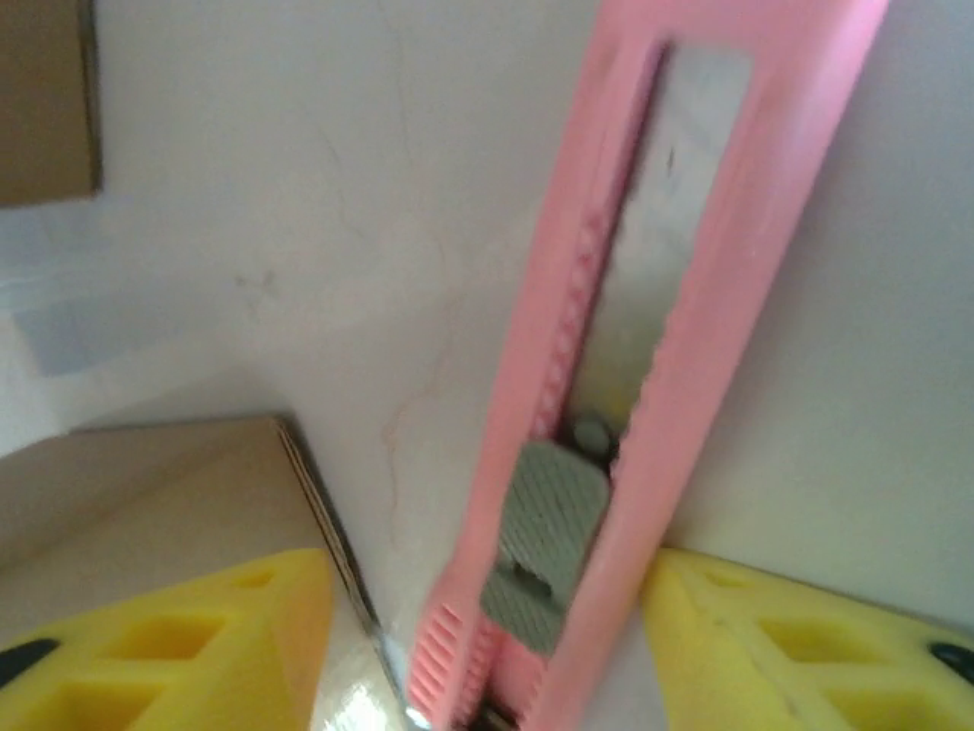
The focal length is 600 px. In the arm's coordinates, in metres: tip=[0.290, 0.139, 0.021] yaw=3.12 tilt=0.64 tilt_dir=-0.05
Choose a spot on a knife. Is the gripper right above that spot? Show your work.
Knife: pixel (639, 352)
Going straight down, the gripper lands at: (492, 579)
Offset right in the picture ≈ 0.014 m
Offset up in the picture ≈ 0.040 m
Picture right, in the arm's axes = (cos(yaw), sin(yaw)) = (cos(3.12), sin(3.12)) = (-1.000, 0.022)
Picture up, in the arm's axes = (-sin(yaw), cos(yaw)) = (-0.022, -1.000)
Move = offset right * picture right + offset up * picture up = 0.014 * (-1.000, 0.022) + 0.040 * (-0.022, -1.000) = (-0.015, -0.040) m
Goal = tip + move = (0.290, 0.139) + (-0.015, -0.040) = (0.275, 0.099) m
Length of the move = sqrt((-0.015)^2 + (-0.040)^2) = 0.043 m
Lined up (within 0.02 m)? 0.043 >= 0.02, so no
